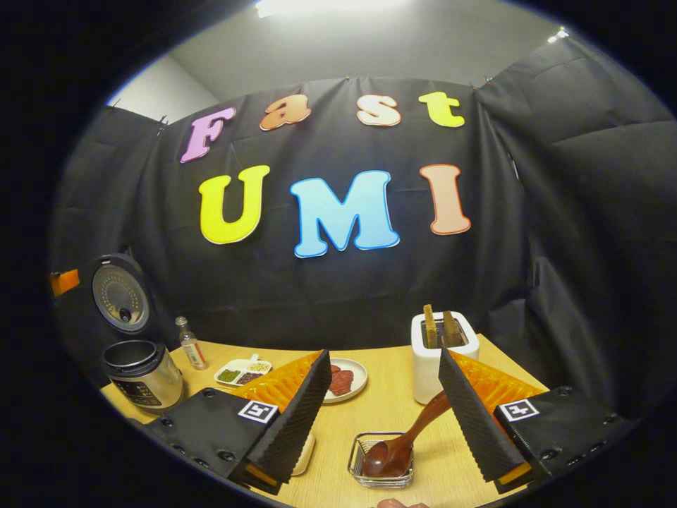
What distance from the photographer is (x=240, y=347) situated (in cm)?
74.1

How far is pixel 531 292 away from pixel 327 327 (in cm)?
75.2

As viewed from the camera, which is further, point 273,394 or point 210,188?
point 210,188

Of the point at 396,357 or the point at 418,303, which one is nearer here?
the point at 396,357

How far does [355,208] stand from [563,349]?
34.91 inches

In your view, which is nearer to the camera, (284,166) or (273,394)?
(273,394)

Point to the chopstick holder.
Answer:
(383, 462)

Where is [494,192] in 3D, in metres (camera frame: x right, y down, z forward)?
(0.585, -0.281, 0.685)

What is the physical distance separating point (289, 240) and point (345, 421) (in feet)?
2.041

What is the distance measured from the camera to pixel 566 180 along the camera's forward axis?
39.7 centimetres

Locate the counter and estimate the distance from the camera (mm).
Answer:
[383, 415], 323 mm

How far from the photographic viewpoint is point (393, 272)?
0.730 metres

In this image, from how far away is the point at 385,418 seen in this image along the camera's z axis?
316 mm

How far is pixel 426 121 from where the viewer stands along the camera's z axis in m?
0.741

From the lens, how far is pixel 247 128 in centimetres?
78.1

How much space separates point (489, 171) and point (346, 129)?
59.6 centimetres

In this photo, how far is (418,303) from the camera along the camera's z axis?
2.371ft

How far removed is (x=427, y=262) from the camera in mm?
723

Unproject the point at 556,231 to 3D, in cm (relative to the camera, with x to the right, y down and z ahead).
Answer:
(71.1, -9.4, 48.5)
